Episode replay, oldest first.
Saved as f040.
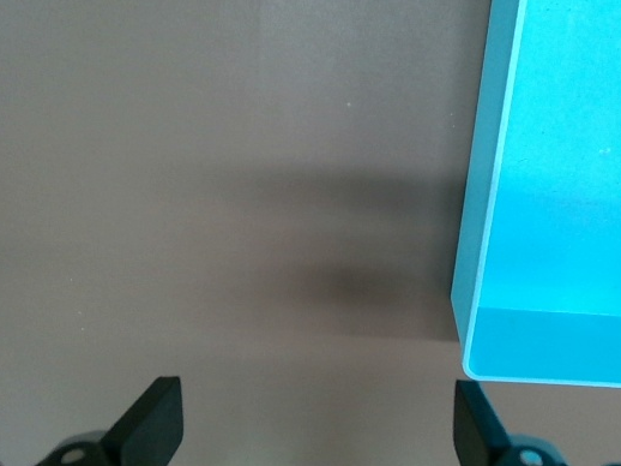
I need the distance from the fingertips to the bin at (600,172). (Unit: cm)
About 33.5cm from the bin at (600,172).
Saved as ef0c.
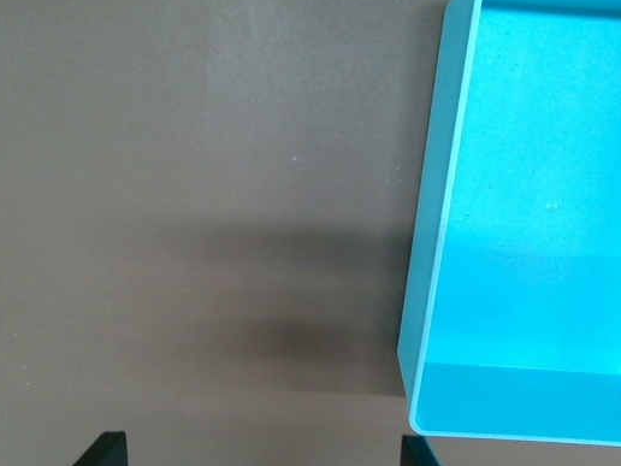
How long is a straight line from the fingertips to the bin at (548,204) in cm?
It measures 33.6cm.
